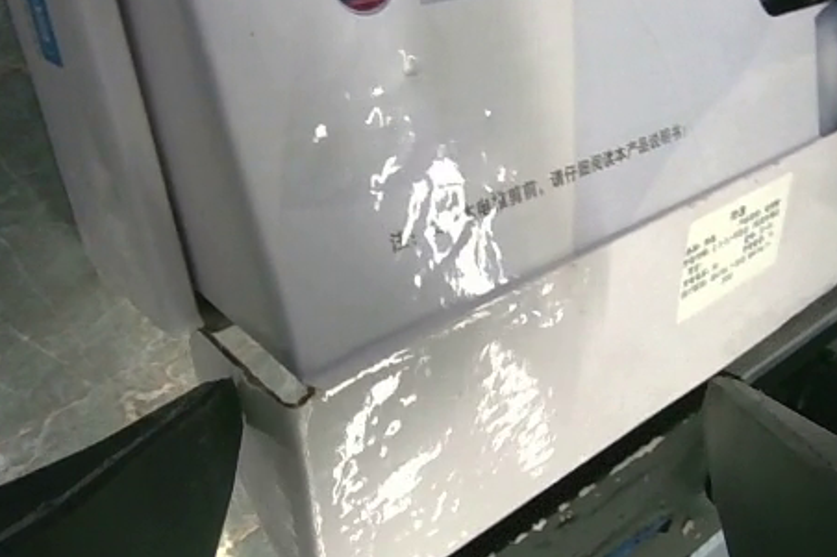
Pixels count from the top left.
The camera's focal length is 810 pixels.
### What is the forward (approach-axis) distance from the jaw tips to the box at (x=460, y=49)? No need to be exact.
Approx. 0.05 metres.

